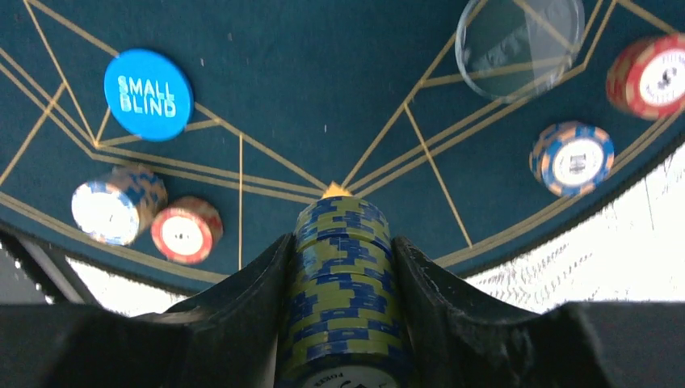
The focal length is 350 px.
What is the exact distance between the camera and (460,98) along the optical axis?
0.659ft

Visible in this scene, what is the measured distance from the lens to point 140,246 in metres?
0.250

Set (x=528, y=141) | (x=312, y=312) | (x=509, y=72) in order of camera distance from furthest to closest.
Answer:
(x=528, y=141) > (x=509, y=72) > (x=312, y=312)

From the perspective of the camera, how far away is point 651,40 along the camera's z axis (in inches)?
7.02

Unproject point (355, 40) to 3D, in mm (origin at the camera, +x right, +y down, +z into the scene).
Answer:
(5, -86, 190)

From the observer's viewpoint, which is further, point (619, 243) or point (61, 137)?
point (619, 243)

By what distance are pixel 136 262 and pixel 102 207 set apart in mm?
71

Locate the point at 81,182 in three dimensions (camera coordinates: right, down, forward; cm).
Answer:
(-17.6, -1.0, 23.0)

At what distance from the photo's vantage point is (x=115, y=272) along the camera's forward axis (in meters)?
0.260

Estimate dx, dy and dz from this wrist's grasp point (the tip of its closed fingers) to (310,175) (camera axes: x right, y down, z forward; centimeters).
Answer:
(-2.2, -3.3, 7.4)

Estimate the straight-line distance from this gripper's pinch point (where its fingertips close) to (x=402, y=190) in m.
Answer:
0.088

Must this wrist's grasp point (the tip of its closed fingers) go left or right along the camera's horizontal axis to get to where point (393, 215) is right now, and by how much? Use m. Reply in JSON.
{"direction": "right", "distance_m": 0.033}

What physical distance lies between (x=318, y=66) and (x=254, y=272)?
5.38 inches

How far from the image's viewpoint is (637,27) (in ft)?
0.601

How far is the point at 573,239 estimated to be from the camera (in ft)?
0.793

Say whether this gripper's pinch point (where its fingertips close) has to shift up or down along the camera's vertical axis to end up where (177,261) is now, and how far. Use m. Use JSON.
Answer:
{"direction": "down", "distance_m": 0.028}

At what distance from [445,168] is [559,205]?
8.1 centimetres

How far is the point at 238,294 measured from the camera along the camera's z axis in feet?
0.273

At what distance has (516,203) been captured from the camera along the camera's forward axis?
0.227 m

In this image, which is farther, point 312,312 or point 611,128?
point 611,128

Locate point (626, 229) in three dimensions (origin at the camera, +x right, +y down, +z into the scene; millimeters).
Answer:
(193, 22, 238)

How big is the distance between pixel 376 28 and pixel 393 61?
0.065ft

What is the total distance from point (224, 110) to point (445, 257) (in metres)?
0.175

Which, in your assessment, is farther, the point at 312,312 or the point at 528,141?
the point at 528,141

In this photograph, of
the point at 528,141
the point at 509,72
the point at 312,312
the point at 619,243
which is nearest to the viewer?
the point at 312,312

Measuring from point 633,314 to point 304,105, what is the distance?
192 millimetres

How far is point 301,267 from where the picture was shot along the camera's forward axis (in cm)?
11.1
